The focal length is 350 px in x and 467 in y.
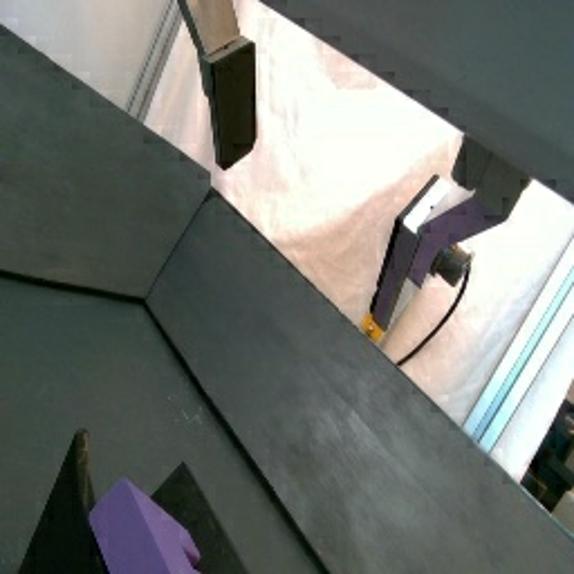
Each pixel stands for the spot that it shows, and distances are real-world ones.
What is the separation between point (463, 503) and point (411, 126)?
432 mm

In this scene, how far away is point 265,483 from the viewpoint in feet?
1.238

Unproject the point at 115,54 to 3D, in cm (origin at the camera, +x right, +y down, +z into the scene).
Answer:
(-41.8, -44.7, 88.3)

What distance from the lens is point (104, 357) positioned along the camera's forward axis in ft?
1.232

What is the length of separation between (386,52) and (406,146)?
54.9 centimetres

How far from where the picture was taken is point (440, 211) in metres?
0.102

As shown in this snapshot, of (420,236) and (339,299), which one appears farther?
(339,299)

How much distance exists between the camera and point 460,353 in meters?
0.508

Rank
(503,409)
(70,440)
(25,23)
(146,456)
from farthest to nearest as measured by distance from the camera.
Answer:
1. (25,23)
2. (503,409)
3. (146,456)
4. (70,440)

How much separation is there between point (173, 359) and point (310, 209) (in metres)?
0.314

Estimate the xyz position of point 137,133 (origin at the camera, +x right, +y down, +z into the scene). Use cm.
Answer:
(-21.4, -17.6, 52.4)

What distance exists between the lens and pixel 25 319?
13.48 inches

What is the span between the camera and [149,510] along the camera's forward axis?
0.173m

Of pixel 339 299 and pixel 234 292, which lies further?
pixel 339 299

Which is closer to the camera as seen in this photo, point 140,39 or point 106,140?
point 106,140

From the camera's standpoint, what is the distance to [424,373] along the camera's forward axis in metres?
0.529

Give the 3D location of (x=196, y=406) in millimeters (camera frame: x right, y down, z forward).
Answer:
(-99, 104, 414)

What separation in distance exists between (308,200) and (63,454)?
482 mm

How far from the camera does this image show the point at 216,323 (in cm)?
48.6

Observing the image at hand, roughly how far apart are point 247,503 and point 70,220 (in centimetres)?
32.4

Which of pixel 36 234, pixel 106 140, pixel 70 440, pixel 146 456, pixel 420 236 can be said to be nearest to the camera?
pixel 420 236

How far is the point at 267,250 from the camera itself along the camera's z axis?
56.8 centimetres

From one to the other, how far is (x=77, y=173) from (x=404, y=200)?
1.520 ft
